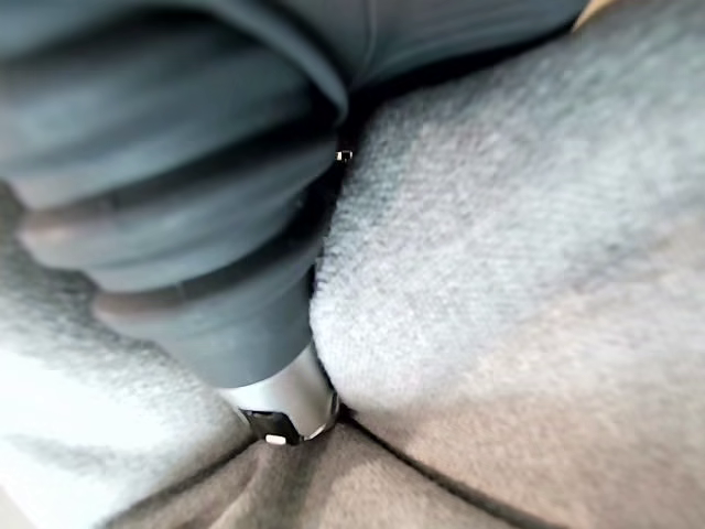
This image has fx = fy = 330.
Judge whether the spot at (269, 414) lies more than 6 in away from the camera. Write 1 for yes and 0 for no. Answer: 0
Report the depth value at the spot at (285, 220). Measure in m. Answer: Estimated at 0.060 m.
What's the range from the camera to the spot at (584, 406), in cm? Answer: Estimated at 5.0 cm.
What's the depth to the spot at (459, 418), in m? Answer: Around 0.067 m.
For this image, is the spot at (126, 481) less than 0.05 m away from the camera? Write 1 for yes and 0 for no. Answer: 0
